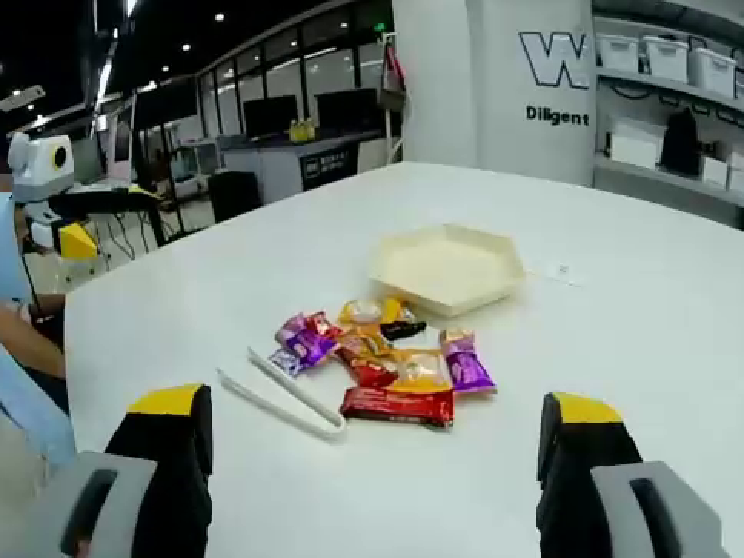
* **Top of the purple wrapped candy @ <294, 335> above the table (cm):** 2
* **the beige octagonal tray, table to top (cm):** 3
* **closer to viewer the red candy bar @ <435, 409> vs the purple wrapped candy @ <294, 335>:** red candy bar
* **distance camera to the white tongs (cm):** 23
